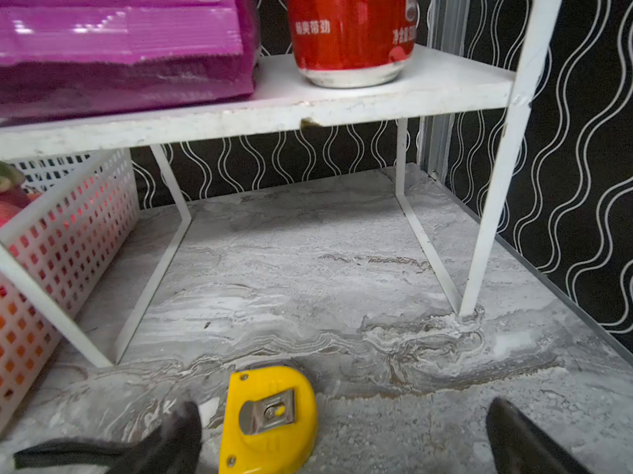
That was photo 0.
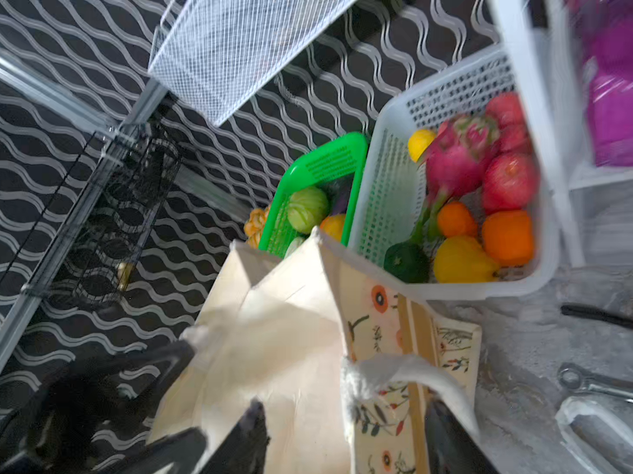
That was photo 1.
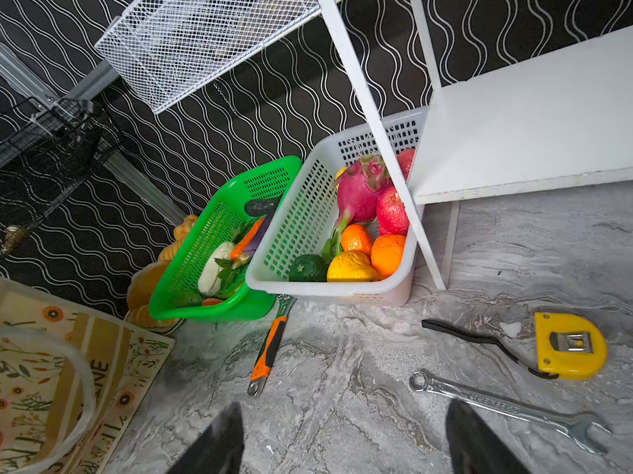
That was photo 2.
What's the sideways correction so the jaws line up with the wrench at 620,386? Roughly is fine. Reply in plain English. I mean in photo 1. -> Estimate: 27 cm right.
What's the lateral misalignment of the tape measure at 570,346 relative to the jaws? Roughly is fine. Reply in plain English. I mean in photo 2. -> Probably 22 cm right.
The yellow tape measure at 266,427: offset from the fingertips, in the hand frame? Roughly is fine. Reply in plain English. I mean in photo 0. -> It's 4 cm left, 7 cm down and 4 cm forward.
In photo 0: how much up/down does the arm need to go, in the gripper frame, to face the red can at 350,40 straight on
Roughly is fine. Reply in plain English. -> Around 11 cm up, I think.
